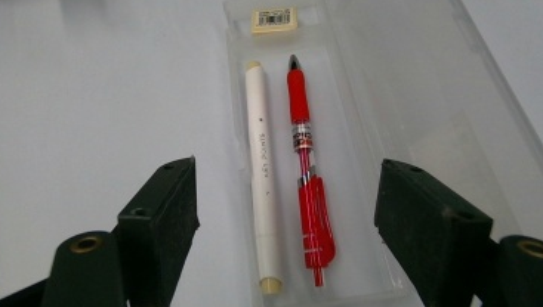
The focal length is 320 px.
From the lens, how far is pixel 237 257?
0.18 metres

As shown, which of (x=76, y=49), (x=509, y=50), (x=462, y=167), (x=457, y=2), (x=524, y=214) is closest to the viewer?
(x=462, y=167)

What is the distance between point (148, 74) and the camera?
0.791 feet

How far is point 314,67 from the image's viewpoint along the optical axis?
0.744 feet

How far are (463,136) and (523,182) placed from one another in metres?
0.09

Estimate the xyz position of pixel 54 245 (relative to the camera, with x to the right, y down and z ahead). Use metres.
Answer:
(-0.134, 0.057, 0.190)

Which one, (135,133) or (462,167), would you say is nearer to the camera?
(462,167)

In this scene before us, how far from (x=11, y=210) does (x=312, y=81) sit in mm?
220

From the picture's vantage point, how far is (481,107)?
7.86 inches

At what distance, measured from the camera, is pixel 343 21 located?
24.2 centimetres

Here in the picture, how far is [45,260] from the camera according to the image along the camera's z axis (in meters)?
0.19

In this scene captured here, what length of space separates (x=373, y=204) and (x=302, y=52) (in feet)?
0.39

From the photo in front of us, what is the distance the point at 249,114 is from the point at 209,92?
0.04 meters

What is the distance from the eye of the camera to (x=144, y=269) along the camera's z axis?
6.8 centimetres

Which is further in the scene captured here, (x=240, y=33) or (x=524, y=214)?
(x=240, y=33)

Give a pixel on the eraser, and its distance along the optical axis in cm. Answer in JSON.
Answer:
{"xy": [275, 18], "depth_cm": 23.1}

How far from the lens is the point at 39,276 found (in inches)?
7.21

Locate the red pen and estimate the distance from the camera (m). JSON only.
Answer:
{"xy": [308, 179], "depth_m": 0.181}

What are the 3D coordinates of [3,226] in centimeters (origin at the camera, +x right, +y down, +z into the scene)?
(-17.5, 4.8, 20.0)
